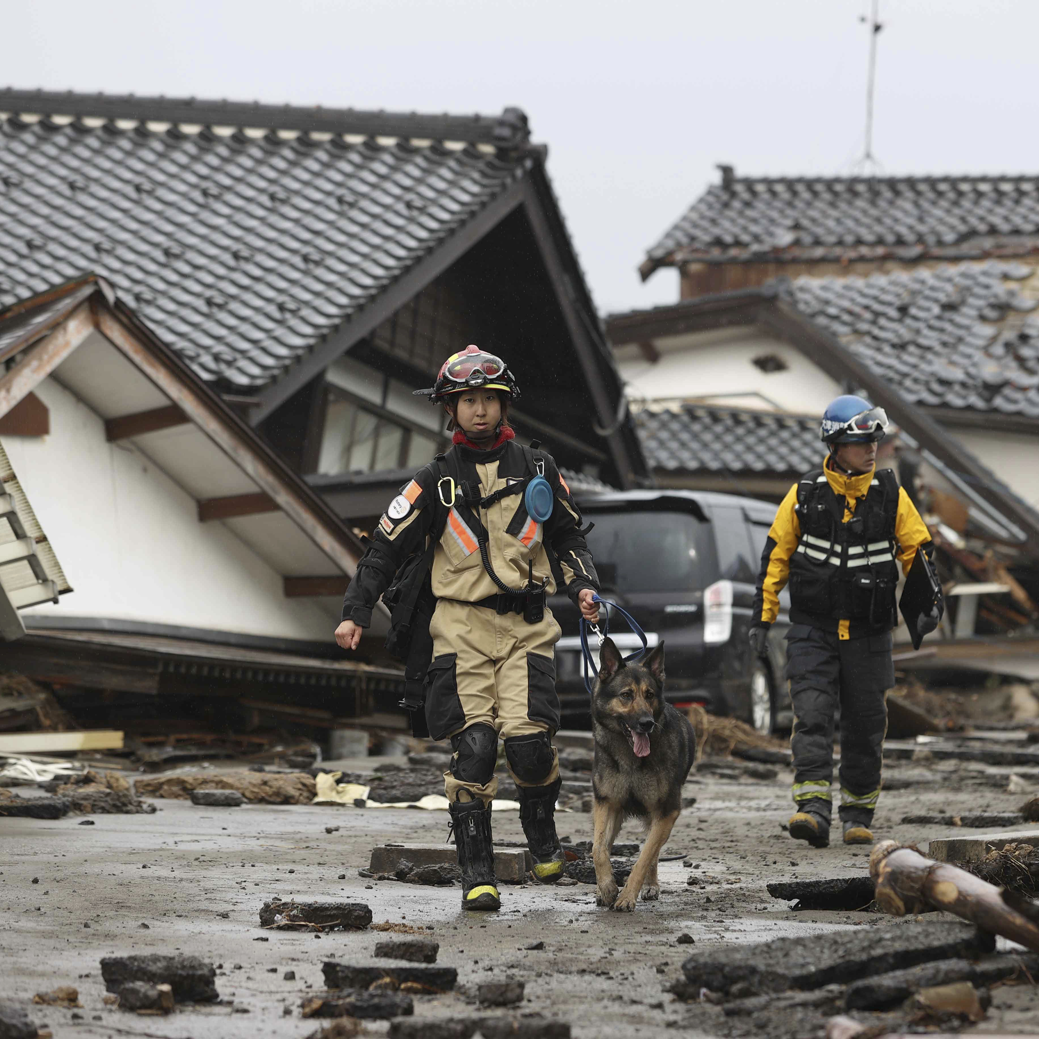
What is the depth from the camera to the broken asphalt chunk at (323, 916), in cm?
1218.7
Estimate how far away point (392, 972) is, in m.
9.859
